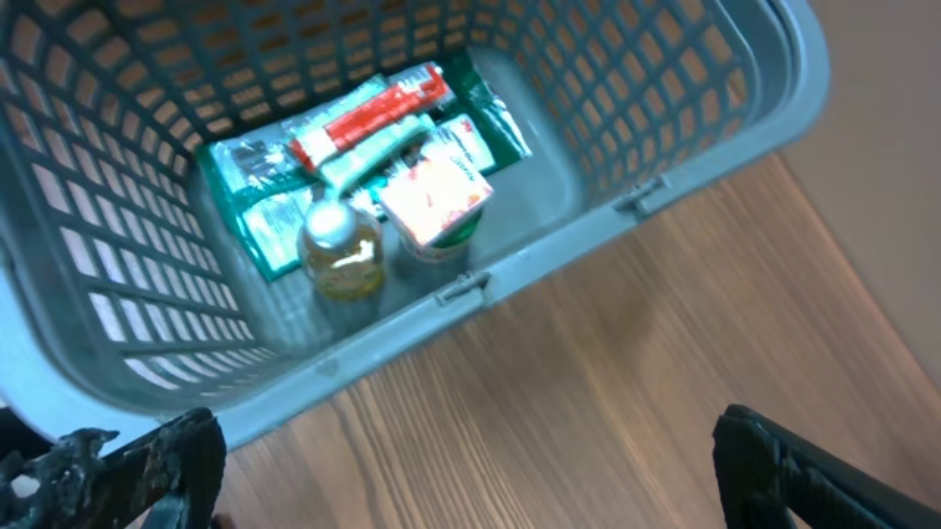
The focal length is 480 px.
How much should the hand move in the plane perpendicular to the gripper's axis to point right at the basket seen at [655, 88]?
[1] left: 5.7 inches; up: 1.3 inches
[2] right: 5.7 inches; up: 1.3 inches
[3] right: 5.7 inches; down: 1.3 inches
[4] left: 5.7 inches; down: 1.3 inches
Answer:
[2] right: 5.7 inches; up: 1.3 inches
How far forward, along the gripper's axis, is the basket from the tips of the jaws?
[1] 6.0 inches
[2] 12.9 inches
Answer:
[2] 12.9 inches
